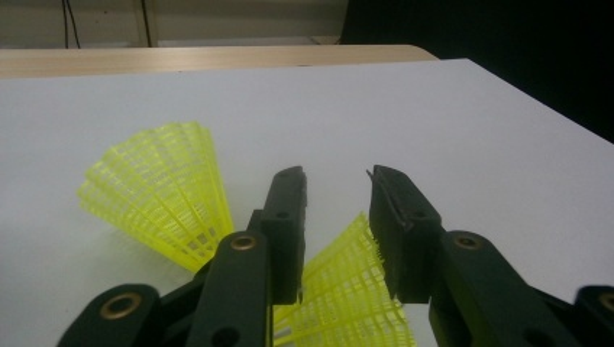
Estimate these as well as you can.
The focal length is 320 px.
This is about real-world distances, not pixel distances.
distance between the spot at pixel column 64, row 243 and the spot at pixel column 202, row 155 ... 8.0 cm.
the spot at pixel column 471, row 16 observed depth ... 77.0 cm.
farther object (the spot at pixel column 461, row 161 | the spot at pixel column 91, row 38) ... The spot at pixel column 91, row 38.
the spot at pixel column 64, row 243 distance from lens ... 14.9 cm.
